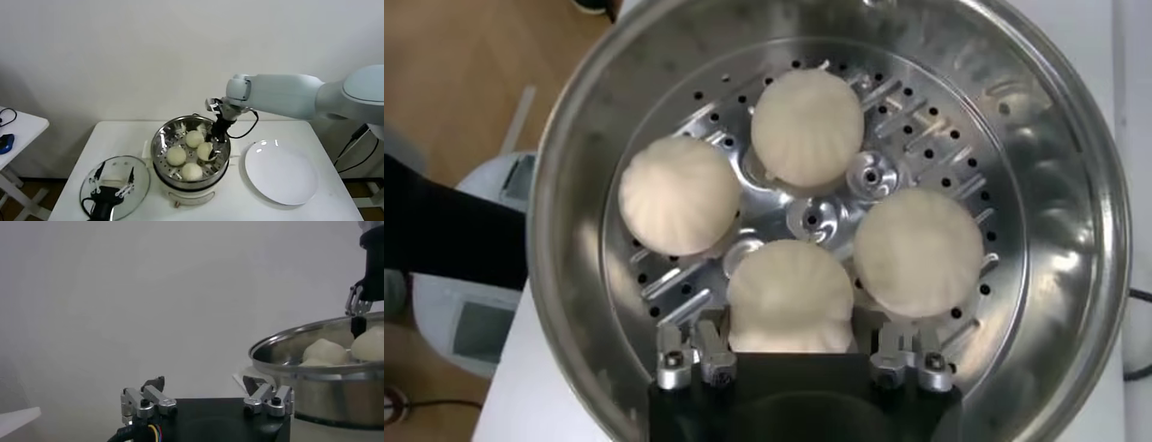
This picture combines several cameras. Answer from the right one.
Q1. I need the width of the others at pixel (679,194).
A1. 0.073 metres

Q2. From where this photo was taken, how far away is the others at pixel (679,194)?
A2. Looks like 0.232 metres.

